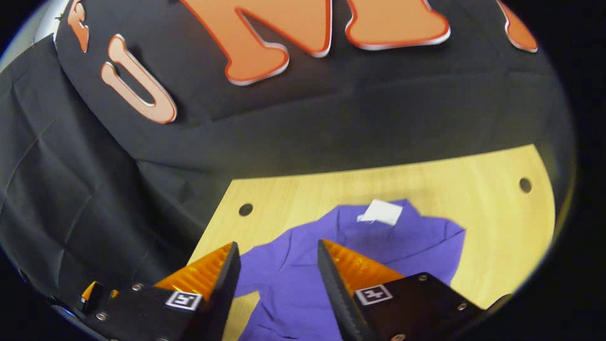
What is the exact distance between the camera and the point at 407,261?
0.332 meters

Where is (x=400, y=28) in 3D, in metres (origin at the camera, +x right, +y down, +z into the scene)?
(0.138, -0.199, 0.174)

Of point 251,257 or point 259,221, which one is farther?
point 259,221

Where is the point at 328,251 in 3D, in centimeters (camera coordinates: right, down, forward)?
(1.9, 6.2, 12.7)

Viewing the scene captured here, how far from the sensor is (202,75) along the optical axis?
29.4 centimetres

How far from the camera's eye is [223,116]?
0.400 m

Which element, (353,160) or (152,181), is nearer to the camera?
(353,160)

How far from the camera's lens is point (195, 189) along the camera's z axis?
0.743 metres

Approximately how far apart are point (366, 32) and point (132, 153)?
36.31 inches

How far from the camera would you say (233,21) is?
0.191m

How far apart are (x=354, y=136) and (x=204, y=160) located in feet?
1.546

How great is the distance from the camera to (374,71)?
0.255 m

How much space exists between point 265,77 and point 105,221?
99.5 centimetres

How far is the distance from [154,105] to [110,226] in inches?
29.53

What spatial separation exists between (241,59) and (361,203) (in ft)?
1.471

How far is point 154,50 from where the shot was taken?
23.1 cm

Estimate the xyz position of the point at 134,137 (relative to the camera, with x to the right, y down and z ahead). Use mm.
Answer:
(-593, -128, 527)

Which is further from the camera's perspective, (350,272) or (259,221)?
(259,221)

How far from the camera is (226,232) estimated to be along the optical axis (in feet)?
1.871

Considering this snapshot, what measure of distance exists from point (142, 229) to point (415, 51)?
1191 millimetres

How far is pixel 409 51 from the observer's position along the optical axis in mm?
208

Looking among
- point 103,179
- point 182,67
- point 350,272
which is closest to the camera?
point 350,272

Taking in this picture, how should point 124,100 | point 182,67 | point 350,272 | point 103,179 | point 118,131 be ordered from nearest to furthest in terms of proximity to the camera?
1. point 350,272
2. point 182,67
3. point 124,100
4. point 118,131
5. point 103,179
